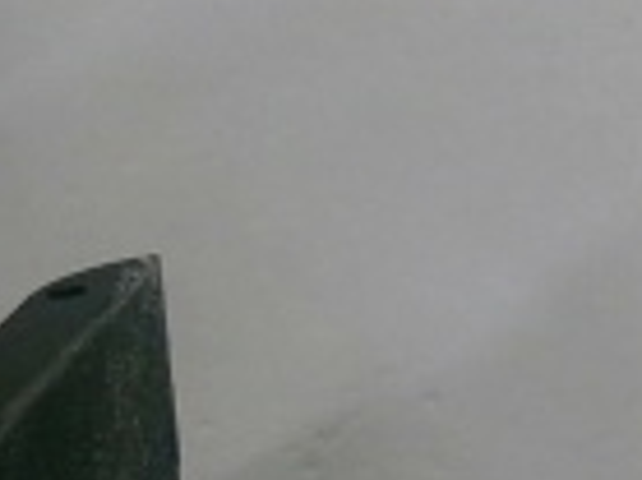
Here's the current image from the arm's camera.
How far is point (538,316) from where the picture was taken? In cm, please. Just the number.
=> 14.7
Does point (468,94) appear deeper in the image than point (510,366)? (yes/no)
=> yes
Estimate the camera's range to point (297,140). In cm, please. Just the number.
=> 16.0
